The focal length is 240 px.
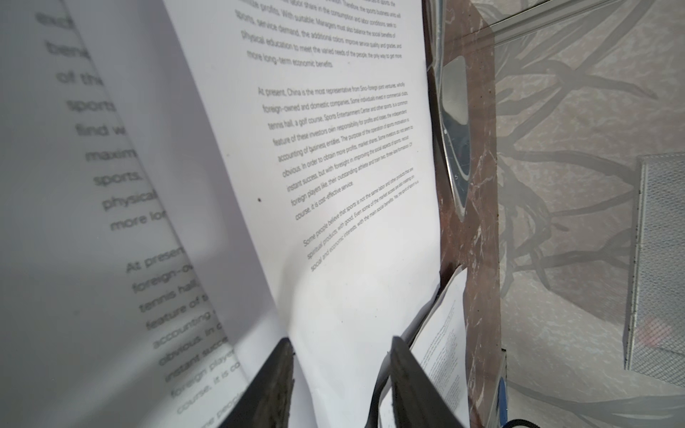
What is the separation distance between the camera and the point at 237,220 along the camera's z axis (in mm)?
98

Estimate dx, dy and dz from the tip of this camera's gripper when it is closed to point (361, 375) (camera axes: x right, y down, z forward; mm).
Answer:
(14, 51, 68)

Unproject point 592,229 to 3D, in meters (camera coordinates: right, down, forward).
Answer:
(0.509, 0.030, 0.486)

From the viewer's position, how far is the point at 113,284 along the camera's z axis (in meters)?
0.07

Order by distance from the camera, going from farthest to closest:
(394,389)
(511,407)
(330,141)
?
(511,407)
(330,141)
(394,389)

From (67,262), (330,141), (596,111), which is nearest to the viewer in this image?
(67,262)

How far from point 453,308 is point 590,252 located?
1.427 feet

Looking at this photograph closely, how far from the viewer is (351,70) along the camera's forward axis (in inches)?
5.80

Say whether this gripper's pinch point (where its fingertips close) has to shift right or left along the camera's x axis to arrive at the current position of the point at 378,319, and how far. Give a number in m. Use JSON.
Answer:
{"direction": "right", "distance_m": 0.028}

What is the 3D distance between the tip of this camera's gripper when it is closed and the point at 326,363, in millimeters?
54

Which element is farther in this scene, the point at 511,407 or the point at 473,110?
the point at 511,407

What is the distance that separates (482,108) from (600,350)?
0.56 meters

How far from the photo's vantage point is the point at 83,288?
0.219 feet

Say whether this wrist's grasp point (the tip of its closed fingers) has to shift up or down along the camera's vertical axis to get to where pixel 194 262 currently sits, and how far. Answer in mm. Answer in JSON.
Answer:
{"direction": "up", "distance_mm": 34}

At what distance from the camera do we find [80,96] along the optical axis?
0.07 meters

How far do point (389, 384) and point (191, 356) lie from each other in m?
0.14

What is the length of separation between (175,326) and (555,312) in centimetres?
75.1

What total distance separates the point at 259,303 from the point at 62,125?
8.2 cm

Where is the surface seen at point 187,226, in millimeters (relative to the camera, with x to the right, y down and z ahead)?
(-54, 4, 85)

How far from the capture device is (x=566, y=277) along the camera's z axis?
53.0 centimetres

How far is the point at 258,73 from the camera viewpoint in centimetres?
10.3

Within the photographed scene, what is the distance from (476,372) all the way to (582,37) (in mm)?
590

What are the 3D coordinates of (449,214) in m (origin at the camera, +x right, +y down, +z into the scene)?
(0.132, 0.002, 0.293)

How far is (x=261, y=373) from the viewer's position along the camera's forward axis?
0.07 m

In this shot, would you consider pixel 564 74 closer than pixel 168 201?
No

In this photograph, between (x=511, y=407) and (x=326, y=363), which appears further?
(x=511, y=407)

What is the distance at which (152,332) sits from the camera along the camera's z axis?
0.257ft
